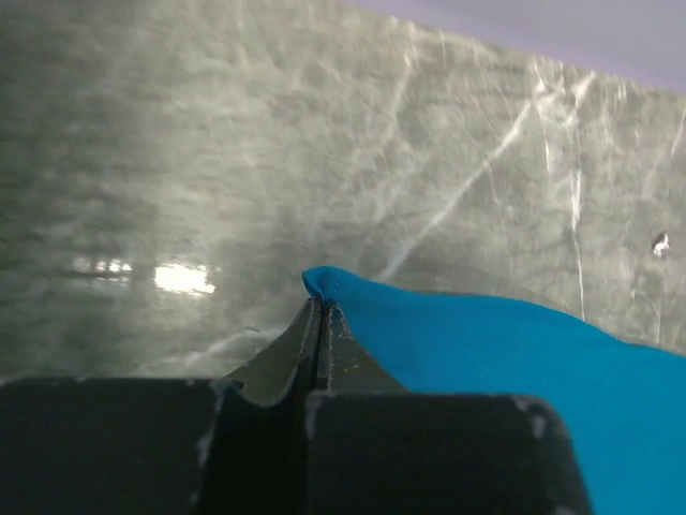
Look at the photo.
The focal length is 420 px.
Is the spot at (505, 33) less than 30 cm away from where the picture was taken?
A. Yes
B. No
A
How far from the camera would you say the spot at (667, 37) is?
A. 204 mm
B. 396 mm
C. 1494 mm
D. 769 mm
A
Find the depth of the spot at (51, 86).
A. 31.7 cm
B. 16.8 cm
B
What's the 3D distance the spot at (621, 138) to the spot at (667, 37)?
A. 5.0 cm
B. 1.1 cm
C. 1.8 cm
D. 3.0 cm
A
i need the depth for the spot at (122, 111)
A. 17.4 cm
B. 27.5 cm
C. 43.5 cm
A
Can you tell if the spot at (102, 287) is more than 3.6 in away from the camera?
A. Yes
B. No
A
